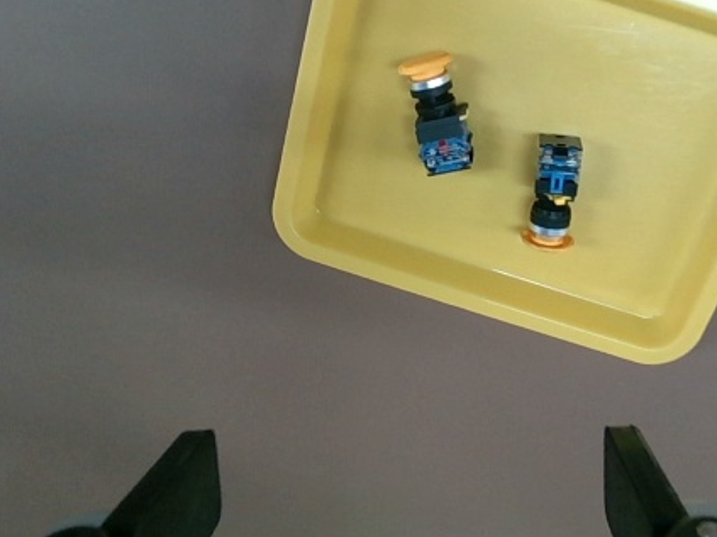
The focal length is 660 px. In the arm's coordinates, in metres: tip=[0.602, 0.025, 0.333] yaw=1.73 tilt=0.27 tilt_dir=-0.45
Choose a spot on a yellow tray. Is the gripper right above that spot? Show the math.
Yellow tray: pixel (685, 87)
Spot straight below the gripper: (504, 130)
Error right in the picture ~ 0.123 m
Error up in the picture ~ 0.034 m
Picture right, in the arm's axes = (cos(yaw), sin(yaw)) = (cos(1.73), sin(1.73)) = (-0.159, 0.987)
Picture up, in the arm's axes = (-sin(yaw), cos(yaw)) = (-0.987, -0.159)
Move = error right * picture right + error up * picture up = 0.123 * (-0.159, 0.987) + 0.034 * (-0.987, -0.159) = (-0.053, 0.116) m
New position = tip + move = (0.602, 0.025) + (-0.053, 0.116) = (0.549, 0.141) m
Distance to move = sqrt((-0.053)**2 + 0.116**2) = 0.128 m
Lined up (within 0.02 m)? 0.128 >= 0.02, so no
